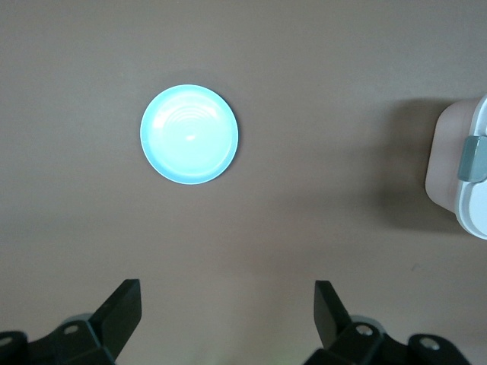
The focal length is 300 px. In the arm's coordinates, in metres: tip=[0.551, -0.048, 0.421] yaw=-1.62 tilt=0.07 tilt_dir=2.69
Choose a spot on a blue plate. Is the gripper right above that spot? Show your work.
Blue plate: at (189, 134)
Spot straight below the gripper: (247, 183)
Error right in the picture: about -0.108 m
Error up in the picture: about 0.099 m
Picture right, in the arm's axes = (cos(yaw), sin(yaw)) = (cos(-1.62), sin(-1.62)) = (-0.049, -0.999)
Picture up, in the arm's axes = (-sin(yaw), cos(yaw)) = (0.999, -0.049)
Move = error right * picture right + error up * picture up = -0.108 * (-0.049, -0.999) + 0.099 * (0.999, -0.049) = (0.104, 0.103) m
New position = tip + move = (0.551, -0.048) + (0.104, 0.103) = (0.655, 0.055) m
Length of the move = sqrt(0.104^2 + 0.103^2) = 0.146 m
Lined up (within 0.02 m)? 0.146 >= 0.02, so no
